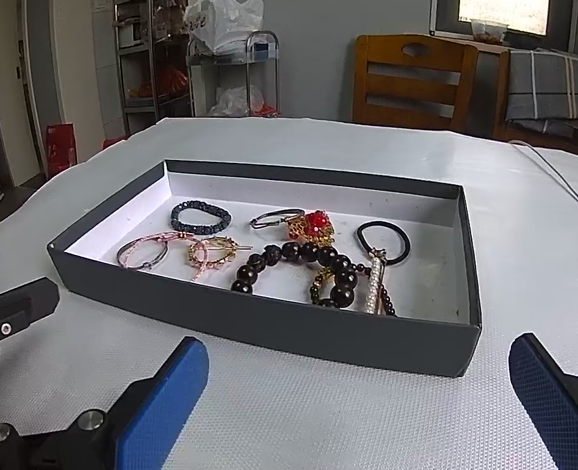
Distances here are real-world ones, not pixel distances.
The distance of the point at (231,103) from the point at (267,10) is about 40.4 cm.
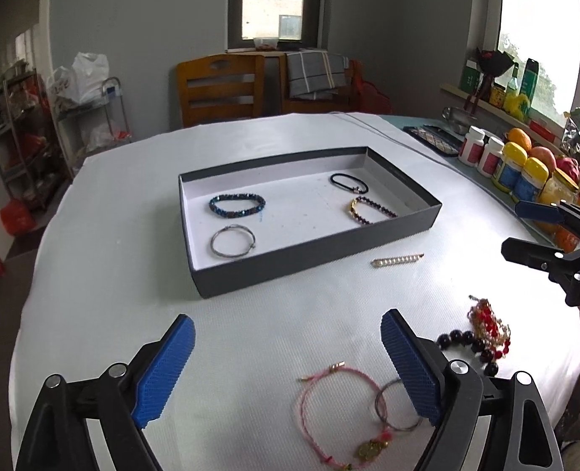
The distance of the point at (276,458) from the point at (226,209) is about 26.9 cm.
